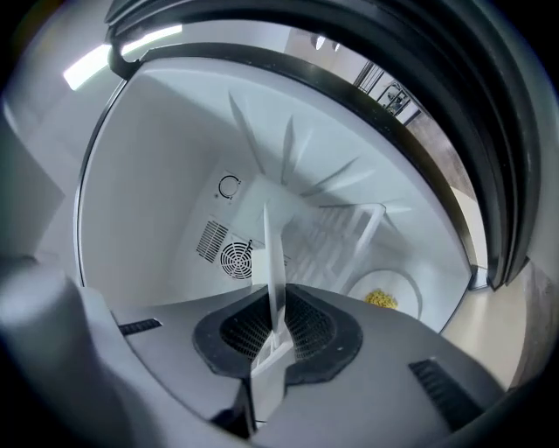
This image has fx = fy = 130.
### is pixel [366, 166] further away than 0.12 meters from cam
No.

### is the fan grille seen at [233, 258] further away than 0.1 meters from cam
Yes.

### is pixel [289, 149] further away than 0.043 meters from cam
Yes.

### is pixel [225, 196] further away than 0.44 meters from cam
No.

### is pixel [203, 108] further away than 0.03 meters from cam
Yes.

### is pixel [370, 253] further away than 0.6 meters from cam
No.

